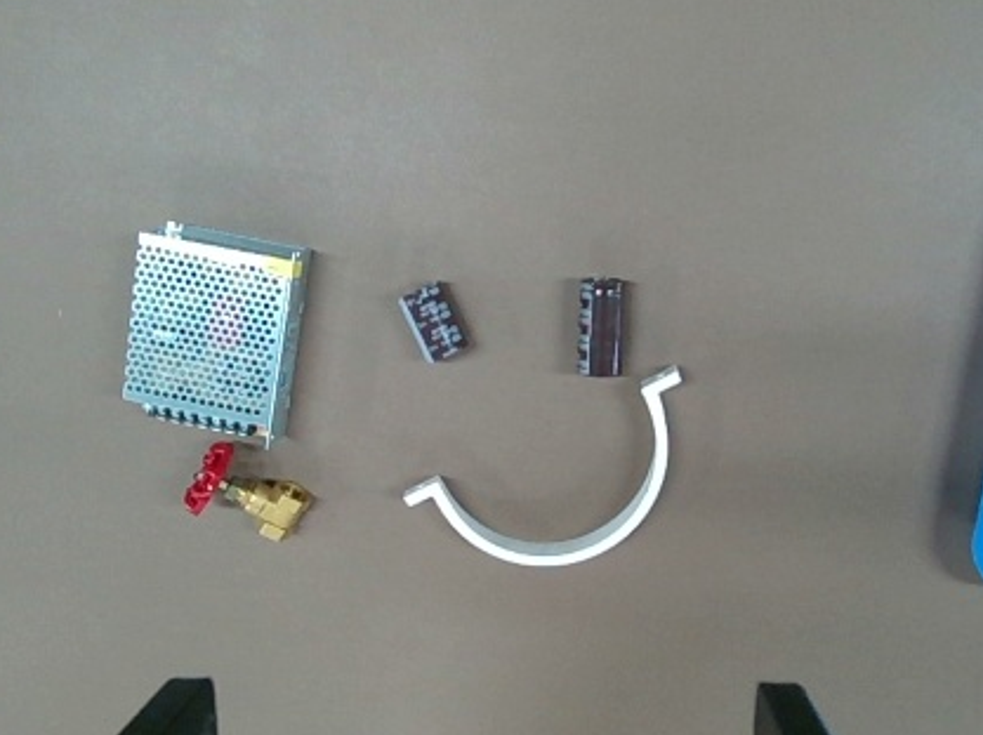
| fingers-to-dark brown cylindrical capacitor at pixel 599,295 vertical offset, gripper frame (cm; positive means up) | +8.3 |
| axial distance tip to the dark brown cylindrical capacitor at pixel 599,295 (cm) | 42.1 |
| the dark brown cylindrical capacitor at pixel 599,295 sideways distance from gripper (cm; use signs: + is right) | +4.6 |
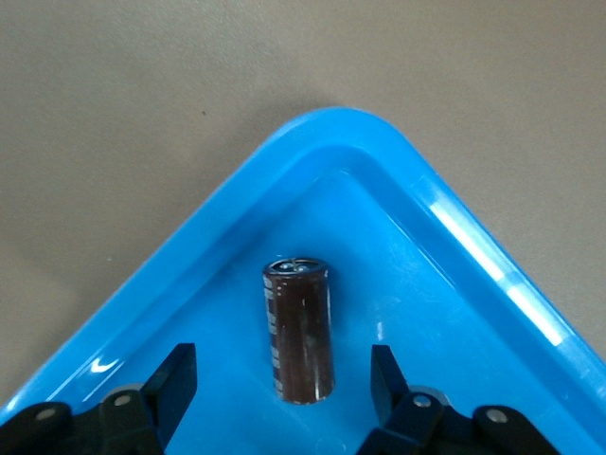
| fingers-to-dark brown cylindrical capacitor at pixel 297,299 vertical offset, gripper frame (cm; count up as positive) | +3.4 |
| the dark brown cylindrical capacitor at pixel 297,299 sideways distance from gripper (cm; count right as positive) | +0.7 |
